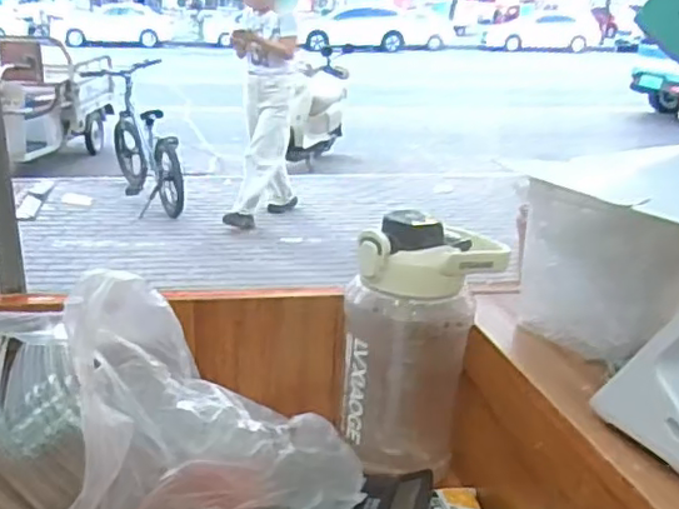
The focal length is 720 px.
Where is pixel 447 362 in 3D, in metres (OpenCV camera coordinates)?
(0.088, 0.094, 0.615)

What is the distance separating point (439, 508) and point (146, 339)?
28.0 centimetres

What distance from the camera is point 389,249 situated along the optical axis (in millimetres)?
567

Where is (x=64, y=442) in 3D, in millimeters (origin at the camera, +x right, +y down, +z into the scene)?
(-187, 128, 459)

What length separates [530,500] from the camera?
0.535 metres

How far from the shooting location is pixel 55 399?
18.13 inches

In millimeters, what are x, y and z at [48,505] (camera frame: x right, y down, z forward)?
(-199, 171, 454)

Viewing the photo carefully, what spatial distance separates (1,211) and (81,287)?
0.825 feet

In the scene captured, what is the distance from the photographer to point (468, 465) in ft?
2.114

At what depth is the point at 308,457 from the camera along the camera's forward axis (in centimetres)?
50.3

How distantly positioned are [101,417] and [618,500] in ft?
1.030

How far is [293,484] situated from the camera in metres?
0.485

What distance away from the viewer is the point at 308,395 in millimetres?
691

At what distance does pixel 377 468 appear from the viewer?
636 millimetres

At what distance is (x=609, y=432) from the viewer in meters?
0.467
